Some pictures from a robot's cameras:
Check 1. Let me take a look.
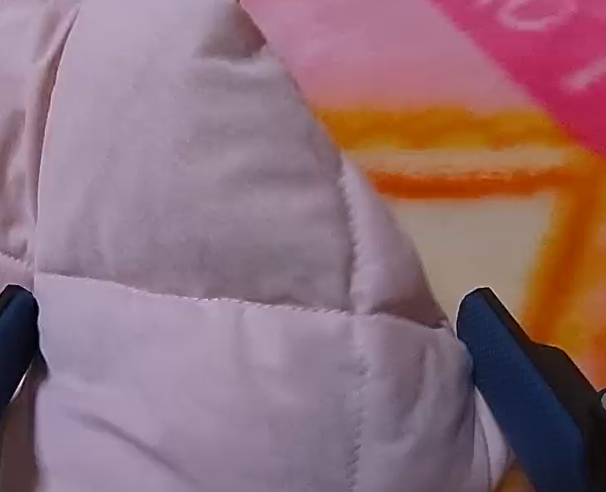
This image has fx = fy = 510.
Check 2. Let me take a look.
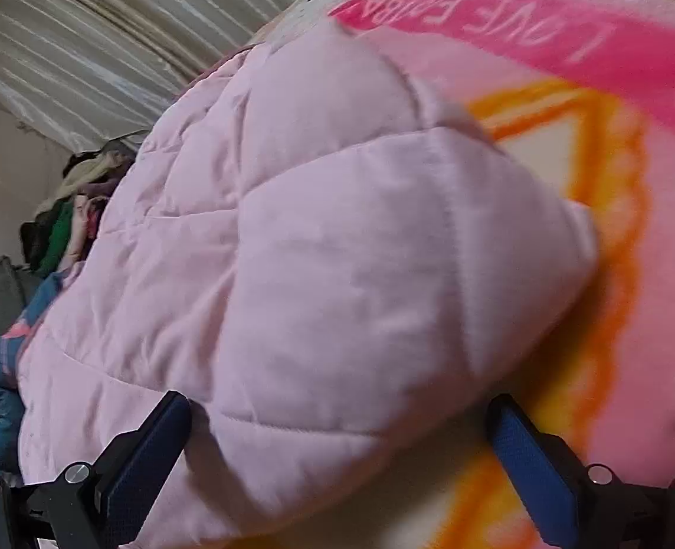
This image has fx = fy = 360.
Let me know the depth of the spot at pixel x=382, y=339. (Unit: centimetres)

8.0 cm

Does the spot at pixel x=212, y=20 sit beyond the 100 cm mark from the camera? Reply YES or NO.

YES

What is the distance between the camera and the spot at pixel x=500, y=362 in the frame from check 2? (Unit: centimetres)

8.2 cm

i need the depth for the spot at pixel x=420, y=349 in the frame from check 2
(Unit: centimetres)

7.8 cm

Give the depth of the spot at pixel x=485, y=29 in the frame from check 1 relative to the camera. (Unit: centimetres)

17.4 cm

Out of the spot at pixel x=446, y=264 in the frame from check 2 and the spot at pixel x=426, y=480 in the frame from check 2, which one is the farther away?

the spot at pixel x=426, y=480 in the frame from check 2

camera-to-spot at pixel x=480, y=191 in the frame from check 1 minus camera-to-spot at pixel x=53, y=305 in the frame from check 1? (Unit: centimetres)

3.6 cm

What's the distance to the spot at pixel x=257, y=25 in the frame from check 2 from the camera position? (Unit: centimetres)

207.4 cm

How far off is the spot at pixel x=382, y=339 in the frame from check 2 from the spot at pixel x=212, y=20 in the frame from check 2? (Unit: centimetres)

270.8 cm

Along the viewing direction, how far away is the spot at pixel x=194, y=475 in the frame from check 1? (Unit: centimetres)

8.7 cm

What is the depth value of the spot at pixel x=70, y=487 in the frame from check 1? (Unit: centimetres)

9.0 cm

